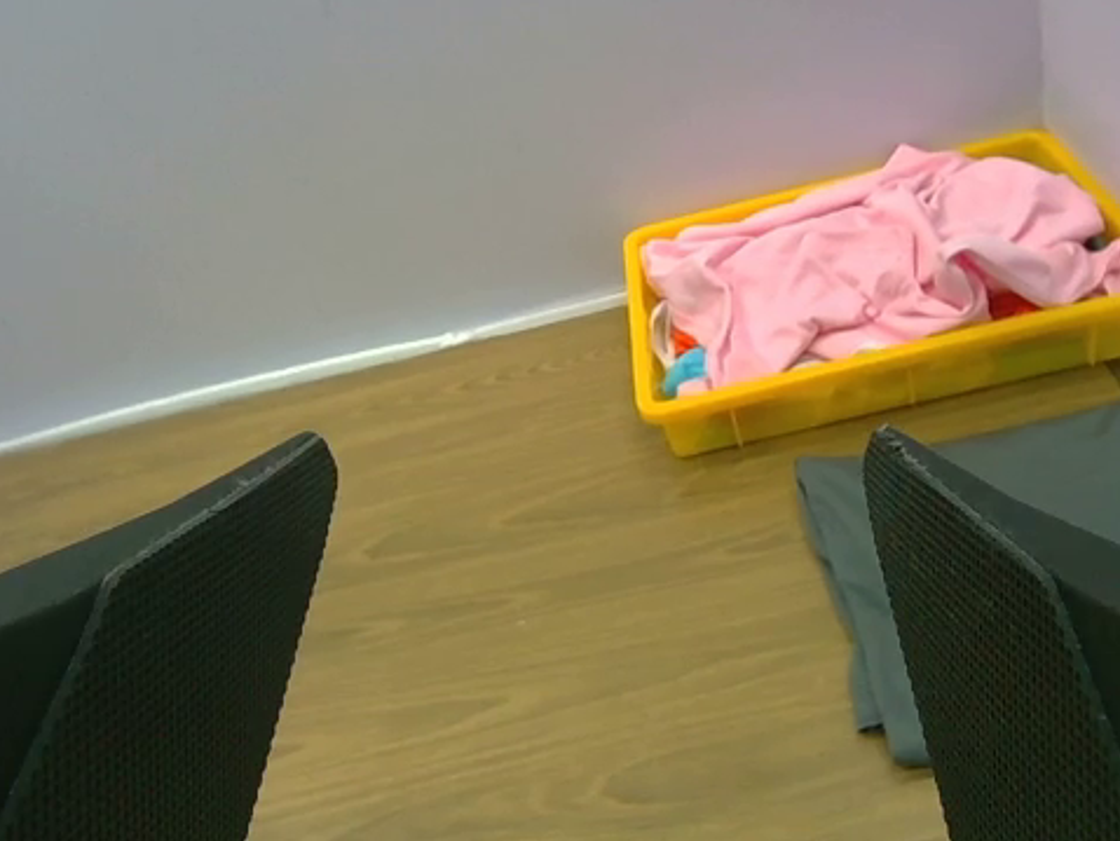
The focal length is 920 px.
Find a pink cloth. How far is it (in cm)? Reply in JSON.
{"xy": [886, 256], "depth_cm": 65.3}
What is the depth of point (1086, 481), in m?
0.544
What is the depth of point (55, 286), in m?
0.856
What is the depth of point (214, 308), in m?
0.874
